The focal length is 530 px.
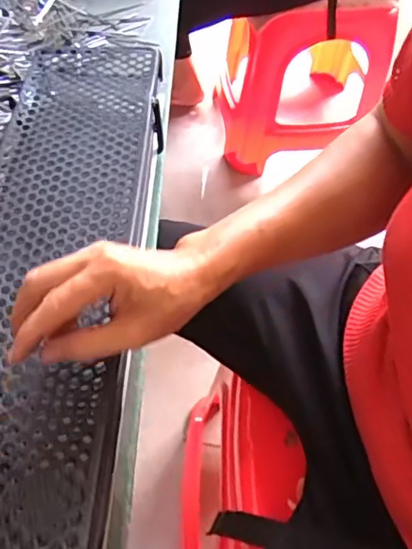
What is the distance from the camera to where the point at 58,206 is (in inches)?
18.28

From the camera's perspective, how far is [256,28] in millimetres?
1101

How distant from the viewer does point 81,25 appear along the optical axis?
73.9cm

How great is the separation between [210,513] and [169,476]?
9.4 cm

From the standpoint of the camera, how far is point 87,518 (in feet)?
1.123

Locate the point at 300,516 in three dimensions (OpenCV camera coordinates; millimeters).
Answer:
(81, 209, 505)

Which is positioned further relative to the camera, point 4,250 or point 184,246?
point 4,250

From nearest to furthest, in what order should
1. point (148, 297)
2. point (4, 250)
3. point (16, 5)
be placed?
point (148, 297), point (4, 250), point (16, 5)

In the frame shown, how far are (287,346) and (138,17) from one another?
1.779 ft

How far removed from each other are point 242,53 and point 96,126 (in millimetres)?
1164

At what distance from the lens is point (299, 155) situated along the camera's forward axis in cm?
135.8

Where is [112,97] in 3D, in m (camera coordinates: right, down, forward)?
(-0.104, -0.196, 0.558)

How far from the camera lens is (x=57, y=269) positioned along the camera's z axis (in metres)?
0.339

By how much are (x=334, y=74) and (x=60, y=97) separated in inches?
50.27

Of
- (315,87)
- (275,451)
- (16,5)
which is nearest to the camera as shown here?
(275,451)

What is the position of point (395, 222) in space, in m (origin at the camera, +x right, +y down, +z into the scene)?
(0.118, -0.034, 0.340)

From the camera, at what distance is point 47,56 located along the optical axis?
0.574 metres

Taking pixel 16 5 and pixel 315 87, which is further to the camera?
pixel 315 87

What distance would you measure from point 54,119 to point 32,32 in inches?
11.87

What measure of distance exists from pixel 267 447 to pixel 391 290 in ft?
0.931

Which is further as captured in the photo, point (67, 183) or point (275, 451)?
point (275, 451)

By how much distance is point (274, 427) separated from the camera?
1.946ft

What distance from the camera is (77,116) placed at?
1.745ft
